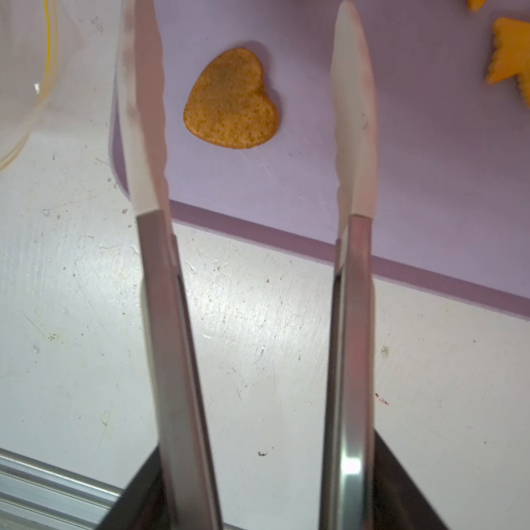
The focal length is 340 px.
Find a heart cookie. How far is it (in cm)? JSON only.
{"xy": [231, 99], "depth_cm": 19.3}
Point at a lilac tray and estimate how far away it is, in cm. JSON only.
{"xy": [484, 243], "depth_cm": 20.9}
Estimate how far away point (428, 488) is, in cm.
26.1
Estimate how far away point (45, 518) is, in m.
0.295
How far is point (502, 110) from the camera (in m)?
0.190
